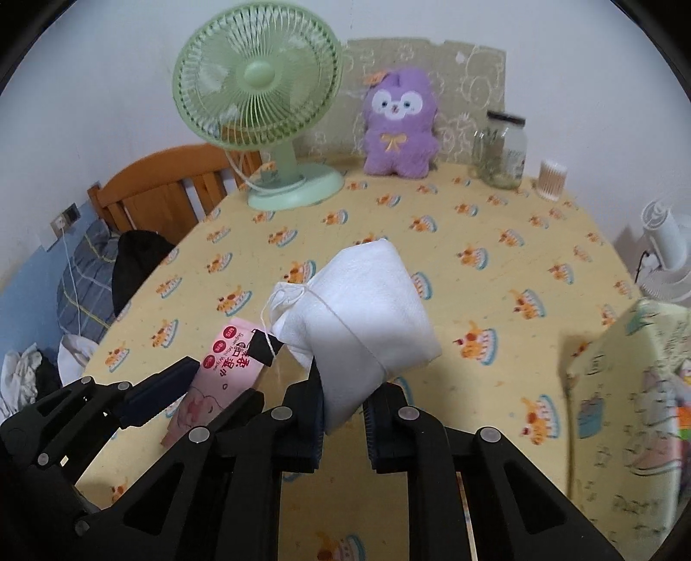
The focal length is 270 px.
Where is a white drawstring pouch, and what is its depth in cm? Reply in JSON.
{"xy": [361, 318], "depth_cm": 10.1}
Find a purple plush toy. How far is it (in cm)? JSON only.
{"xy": [399, 110], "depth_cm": 36.9}
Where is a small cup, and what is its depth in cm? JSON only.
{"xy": [553, 174], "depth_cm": 33.1}
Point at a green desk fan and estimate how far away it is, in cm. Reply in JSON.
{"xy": [258, 74], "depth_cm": 21.3}
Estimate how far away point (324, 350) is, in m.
0.102
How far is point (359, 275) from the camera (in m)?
0.116
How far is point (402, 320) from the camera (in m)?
0.101
